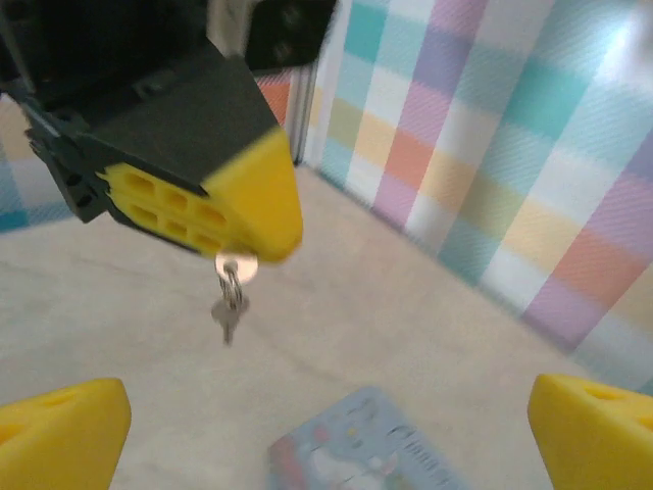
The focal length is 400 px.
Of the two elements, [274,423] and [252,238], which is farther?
[274,423]

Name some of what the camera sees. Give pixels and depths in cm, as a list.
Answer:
- tin [357, 454]: 34.3 cm

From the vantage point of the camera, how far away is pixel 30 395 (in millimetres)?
406

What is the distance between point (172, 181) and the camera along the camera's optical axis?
0.382 feet

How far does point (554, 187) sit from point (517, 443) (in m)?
0.348

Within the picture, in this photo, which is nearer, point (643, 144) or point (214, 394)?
point (214, 394)

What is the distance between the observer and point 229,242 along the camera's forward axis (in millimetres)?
135

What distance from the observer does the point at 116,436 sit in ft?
0.295

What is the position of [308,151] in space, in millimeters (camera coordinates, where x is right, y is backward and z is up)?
(-31, -939, 222)

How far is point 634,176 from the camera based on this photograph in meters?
0.498

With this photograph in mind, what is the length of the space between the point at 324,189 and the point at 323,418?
563mm

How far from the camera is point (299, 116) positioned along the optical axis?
90.7 centimetres

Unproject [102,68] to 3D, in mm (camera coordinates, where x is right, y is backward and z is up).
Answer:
(-69, -124, 56)

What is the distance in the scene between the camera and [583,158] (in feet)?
1.750

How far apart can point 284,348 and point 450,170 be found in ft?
1.351

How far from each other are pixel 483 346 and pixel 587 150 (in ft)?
0.986

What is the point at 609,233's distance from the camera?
21.08 inches
